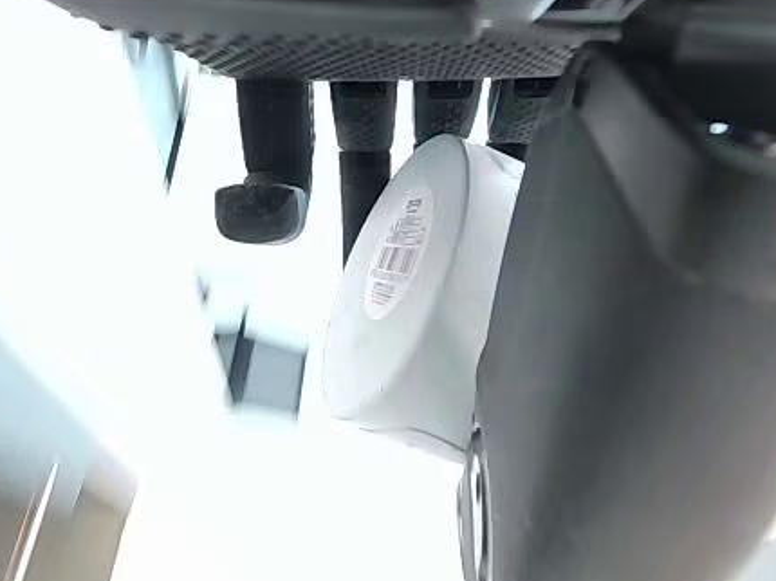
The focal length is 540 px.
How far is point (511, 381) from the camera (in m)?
0.067
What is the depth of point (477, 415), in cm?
8.3
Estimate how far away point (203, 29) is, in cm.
6.1
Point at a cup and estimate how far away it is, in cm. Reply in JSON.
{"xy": [414, 295], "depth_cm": 9.2}
